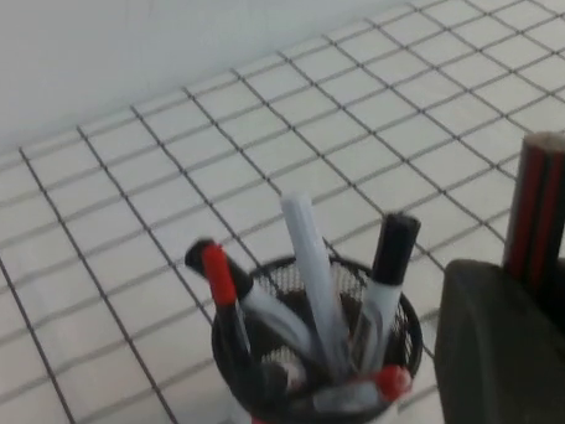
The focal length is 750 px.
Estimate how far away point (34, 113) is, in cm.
58.6
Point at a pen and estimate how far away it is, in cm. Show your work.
Position in the image: (295, 205)
Opposite edges: (293, 193), (346, 377)
Span in pixels = sqrt((346 - 293)^2 + (377 - 193)^2) = 191 px
Physical span ≈ 8.1 cm
Depth = focal length * physical span / span in pixels = 750 * 8.1 / 191 = 31.8 cm
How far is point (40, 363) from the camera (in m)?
0.446
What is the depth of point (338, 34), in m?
0.686
